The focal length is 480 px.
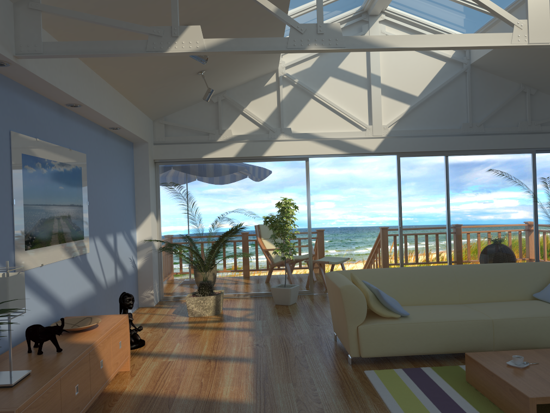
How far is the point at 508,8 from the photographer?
5867mm

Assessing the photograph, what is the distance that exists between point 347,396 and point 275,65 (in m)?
4.73

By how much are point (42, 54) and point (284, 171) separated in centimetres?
439

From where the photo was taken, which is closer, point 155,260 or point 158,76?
point 158,76

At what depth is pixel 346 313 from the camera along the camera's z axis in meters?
3.84

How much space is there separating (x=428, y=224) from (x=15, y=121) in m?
5.53

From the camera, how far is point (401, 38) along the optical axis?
2974 millimetres

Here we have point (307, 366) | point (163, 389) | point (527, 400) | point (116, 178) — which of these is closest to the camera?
point (527, 400)

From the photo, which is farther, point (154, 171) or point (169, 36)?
point (154, 171)

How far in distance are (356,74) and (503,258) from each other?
3.44m

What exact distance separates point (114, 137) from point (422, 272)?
12.1 feet

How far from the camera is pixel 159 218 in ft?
22.6

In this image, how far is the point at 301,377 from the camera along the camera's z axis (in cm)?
363

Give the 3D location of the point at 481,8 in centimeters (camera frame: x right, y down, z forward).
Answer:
(258, -247, 603)

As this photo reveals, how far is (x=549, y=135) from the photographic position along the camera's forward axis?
276 inches

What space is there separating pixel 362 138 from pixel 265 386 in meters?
4.41

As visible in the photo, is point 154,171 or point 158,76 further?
point 154,171

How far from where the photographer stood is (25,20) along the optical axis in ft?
9.43

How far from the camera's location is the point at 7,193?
10.2 feet

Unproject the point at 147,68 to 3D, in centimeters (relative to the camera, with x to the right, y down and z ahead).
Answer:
(-126, -137, 479)

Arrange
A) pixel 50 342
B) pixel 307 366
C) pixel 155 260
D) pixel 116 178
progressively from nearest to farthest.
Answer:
pixel 50 342 → pixel 307 366 → pixel 116 178 → pixel 155 260

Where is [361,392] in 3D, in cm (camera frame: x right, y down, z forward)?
(59, 127, 330)

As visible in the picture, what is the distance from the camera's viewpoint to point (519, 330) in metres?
3.85
